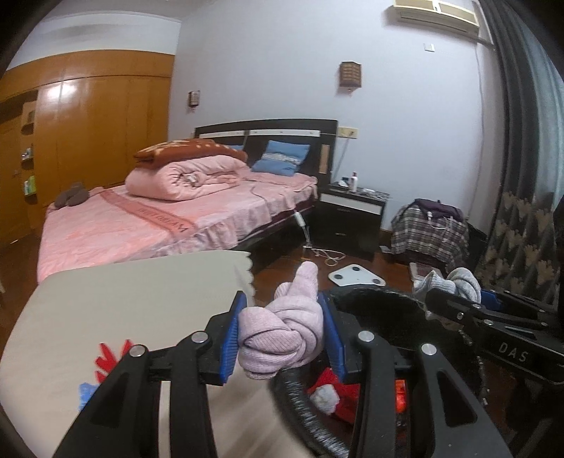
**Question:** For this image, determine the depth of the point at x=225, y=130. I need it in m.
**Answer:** 2.222 meters

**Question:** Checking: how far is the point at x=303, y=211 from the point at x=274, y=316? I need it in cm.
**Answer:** 152.5 centimeters

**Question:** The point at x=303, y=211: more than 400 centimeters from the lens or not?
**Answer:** No

